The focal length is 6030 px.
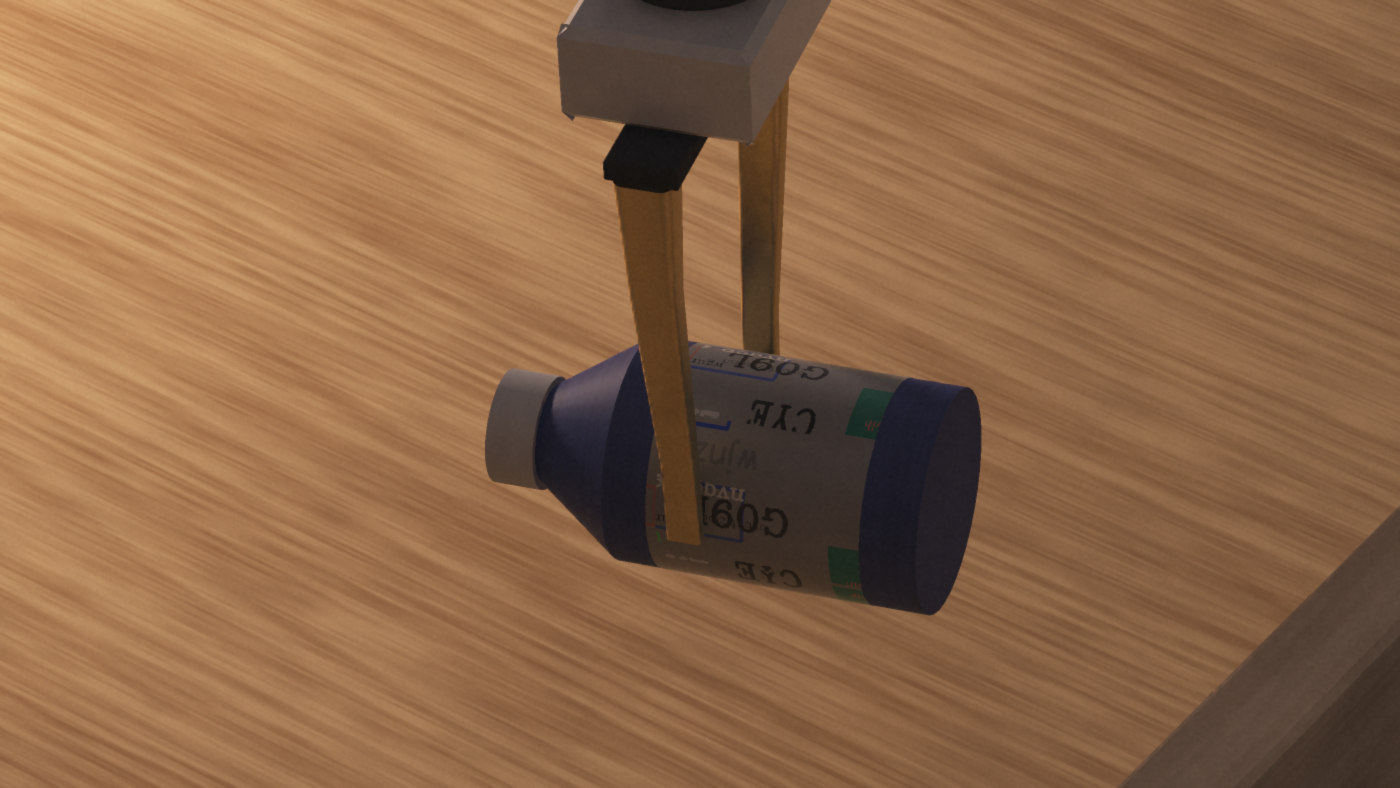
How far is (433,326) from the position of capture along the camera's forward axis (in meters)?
2.15

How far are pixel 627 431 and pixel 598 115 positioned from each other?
0.11m

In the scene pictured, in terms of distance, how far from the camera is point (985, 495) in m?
2.08

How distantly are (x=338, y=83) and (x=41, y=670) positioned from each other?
358 mm

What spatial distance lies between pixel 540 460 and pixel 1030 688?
48.1 centimetres

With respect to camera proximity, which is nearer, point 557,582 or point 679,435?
point 679,435

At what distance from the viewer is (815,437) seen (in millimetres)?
1515

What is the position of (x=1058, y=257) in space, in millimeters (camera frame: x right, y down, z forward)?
(131, -50, 2196)

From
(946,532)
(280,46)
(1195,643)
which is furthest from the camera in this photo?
(280,46)

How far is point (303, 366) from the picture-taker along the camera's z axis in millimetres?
2128

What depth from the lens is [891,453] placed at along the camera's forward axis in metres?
1.51

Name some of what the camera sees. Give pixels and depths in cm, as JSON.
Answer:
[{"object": "bottle", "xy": [770, 471], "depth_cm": 151.6}]

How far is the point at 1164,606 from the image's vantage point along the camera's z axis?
6.682 feet

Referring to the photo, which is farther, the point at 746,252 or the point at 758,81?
the point at 746,252

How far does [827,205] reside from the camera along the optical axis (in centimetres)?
221.7

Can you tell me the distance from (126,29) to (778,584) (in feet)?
2.68

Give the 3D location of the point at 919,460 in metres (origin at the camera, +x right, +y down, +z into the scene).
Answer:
(0.055, 0.017, 1.507)

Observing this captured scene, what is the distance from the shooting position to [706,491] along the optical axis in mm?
1521
